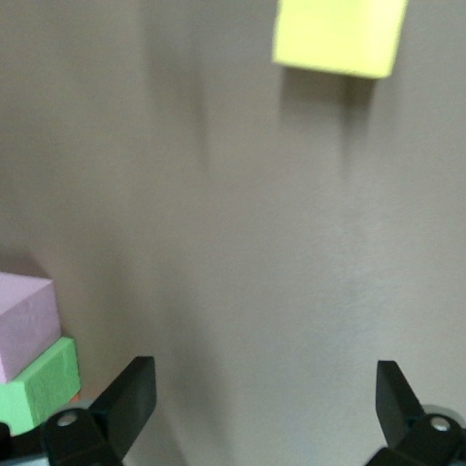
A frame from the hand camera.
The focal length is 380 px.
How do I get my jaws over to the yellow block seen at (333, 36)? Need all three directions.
1.2 in to the right, then 6.2 in up, then 1.2 in forward
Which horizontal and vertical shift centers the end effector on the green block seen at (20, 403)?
8.1 in to the left, then 3.3 in down
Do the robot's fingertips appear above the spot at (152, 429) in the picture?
yes
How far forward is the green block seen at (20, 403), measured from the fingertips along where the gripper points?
roughly 5.1 in
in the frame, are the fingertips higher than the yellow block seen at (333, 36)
no
